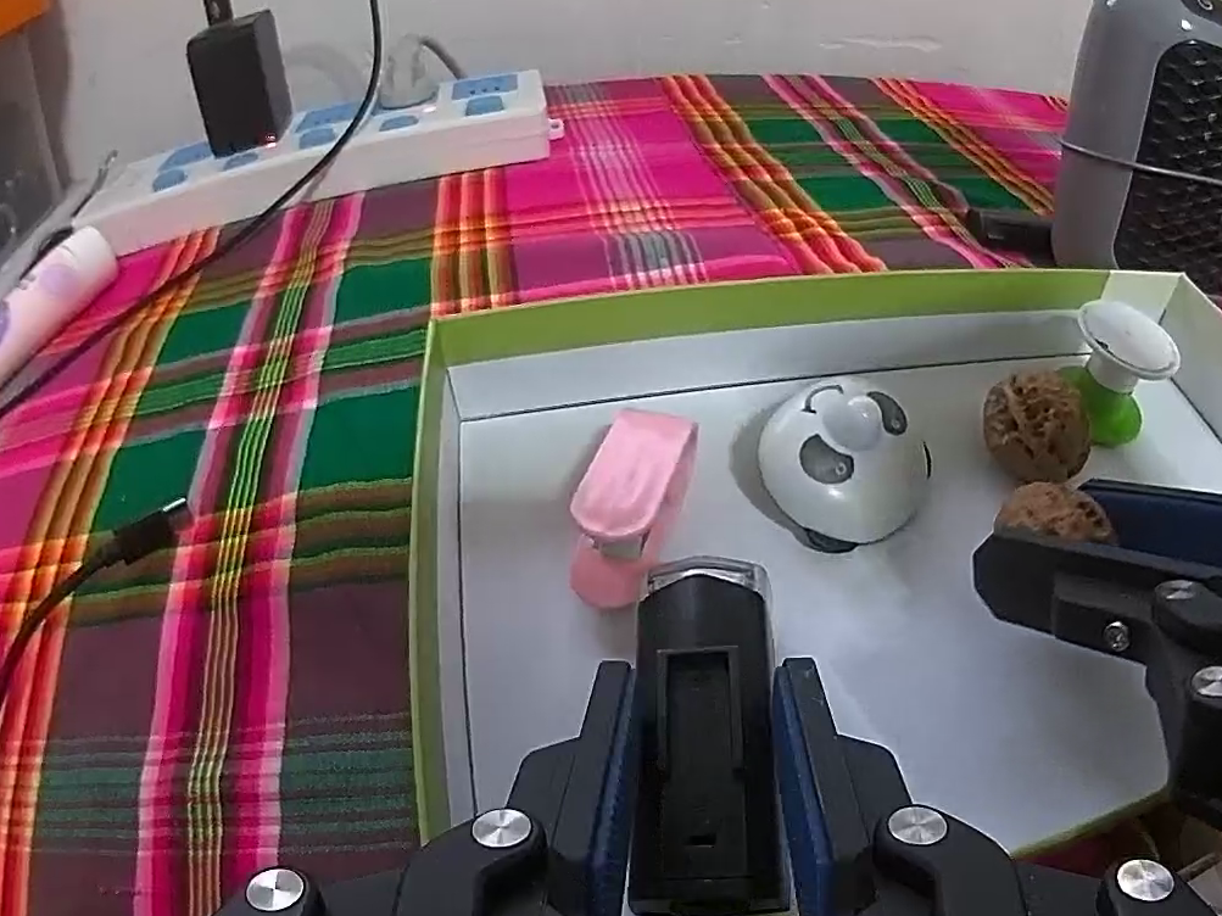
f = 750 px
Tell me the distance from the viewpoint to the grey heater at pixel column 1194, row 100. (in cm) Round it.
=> roughly 19 centimeters
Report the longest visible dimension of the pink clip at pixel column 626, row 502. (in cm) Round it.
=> roughly 4 centimeters
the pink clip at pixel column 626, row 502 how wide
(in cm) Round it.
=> roughly 2 centimeters
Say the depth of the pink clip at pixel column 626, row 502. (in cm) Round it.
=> roughly 15 centimeters
